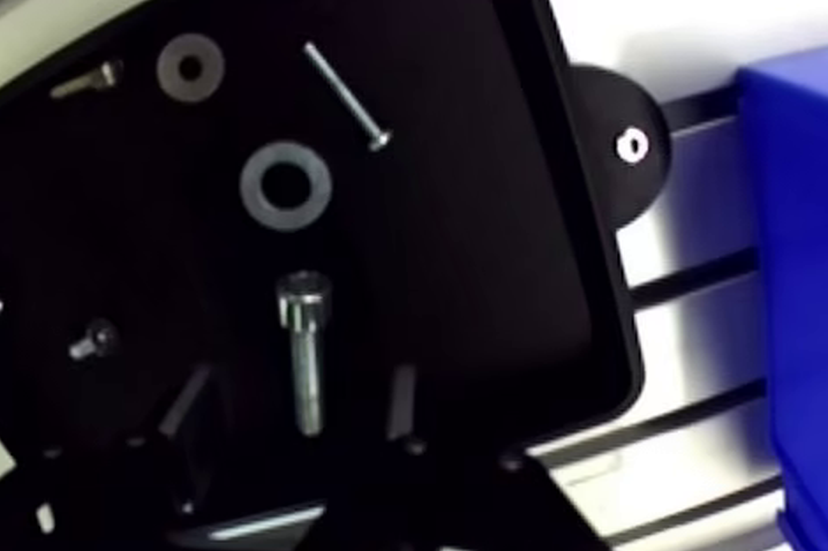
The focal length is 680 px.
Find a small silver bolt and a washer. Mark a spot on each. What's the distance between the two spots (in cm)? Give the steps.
Small silver bolt: pixel (99, 80), depth ≈ 14.5 cm
Washer: pixel (290, 154), depth ≈ 16.3 cm
Difference in the image plane ≈ 5.0 cm
Depth difference = 16.3 - 14.5 = 1.8 cm
Distance = √(difference in the image plane² + depth difference²) = √(5.0² + 1.8²) = 5.3 cm
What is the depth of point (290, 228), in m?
0.17
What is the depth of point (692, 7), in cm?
15.2
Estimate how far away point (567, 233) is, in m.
0.18
